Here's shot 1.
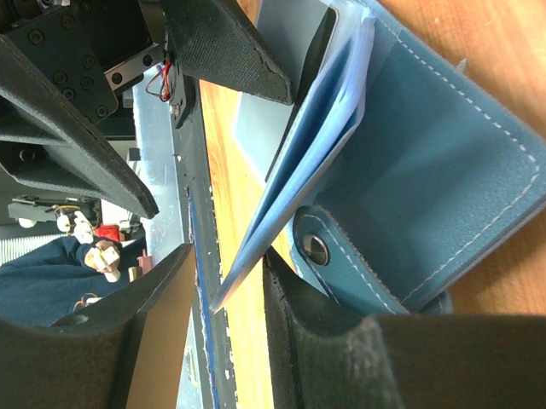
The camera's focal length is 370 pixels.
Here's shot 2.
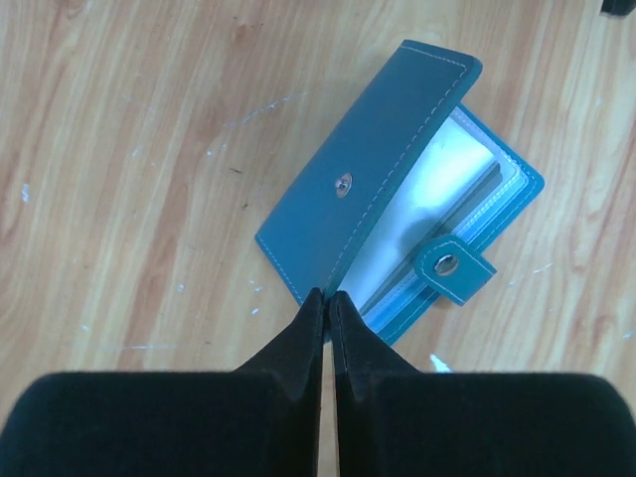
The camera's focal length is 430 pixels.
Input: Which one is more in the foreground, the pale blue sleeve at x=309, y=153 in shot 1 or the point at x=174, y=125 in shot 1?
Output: the pale blue sleeve at x=309, y=153 in shot 1
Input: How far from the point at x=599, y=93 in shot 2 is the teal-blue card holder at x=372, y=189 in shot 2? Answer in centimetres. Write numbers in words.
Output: fourteen centimetres
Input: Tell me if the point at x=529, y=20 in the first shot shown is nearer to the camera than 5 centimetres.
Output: no
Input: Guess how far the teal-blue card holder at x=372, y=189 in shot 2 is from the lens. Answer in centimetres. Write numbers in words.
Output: thirteen centimetres
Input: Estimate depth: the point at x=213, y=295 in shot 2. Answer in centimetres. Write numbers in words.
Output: twenty-one centimetres
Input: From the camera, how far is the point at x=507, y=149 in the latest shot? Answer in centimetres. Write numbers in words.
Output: seventeen centimetres
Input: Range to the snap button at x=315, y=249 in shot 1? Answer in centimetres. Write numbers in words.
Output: eleven centimetres
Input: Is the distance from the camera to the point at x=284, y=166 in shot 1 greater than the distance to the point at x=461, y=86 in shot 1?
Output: yes
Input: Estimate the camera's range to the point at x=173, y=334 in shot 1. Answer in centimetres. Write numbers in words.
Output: ten centimetres
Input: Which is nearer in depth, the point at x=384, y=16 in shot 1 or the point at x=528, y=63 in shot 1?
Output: the point at x=528, y=63 in shot 1
